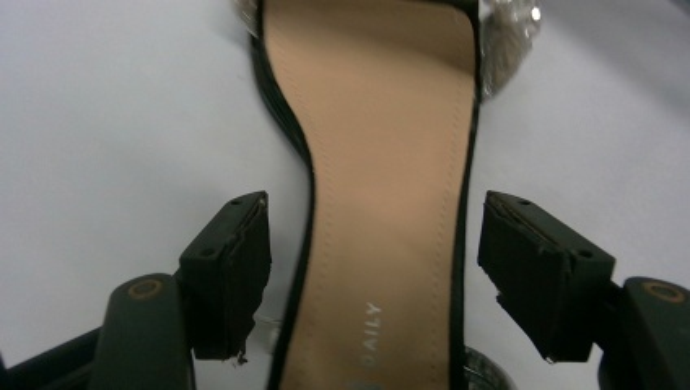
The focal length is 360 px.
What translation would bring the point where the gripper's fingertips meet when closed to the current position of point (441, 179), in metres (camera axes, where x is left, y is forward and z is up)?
(-0.023, 0.002, 0.011)

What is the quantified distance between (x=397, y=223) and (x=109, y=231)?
0.111 m

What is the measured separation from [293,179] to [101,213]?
7.6 cm

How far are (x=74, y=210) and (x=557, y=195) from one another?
19.1 centimetres

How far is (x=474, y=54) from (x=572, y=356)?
0.099 meters

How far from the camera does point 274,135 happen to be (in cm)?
13.9

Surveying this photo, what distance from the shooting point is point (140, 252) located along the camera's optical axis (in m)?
0.137

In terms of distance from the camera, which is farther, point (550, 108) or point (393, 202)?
point (550, 108)

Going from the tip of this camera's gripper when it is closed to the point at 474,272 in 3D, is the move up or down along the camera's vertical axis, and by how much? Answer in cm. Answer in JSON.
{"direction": "down", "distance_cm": 2.4}

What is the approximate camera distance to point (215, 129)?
139 mm

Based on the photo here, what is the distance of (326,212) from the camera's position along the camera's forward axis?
109mm

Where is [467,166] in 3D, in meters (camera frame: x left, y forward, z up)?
(-0.042, 0.121, 0.010)

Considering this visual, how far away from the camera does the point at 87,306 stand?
0.136 m

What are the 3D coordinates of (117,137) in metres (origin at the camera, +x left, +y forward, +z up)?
(0.089, 0.138, 0.022)

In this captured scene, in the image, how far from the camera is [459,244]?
0.309 feet

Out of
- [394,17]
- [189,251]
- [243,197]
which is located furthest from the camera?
[394,17]

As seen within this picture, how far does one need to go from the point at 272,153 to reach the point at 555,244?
0.102 meters

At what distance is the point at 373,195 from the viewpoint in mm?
111

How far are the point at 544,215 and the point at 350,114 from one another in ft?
0.218

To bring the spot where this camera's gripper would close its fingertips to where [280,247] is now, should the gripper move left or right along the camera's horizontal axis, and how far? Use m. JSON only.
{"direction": "left", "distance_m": 0.034}

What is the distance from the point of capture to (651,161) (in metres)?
0.144

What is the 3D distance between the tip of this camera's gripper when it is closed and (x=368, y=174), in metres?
0.013

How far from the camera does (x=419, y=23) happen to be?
12.6 cm

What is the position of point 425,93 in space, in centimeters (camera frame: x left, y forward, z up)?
(-2.8, 12.3, 3.5)

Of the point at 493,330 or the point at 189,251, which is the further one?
the point at 493,330

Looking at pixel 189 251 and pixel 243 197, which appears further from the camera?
pixel 243 197

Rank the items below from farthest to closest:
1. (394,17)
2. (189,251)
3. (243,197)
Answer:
(394,17)
(243,197)
(189,251)
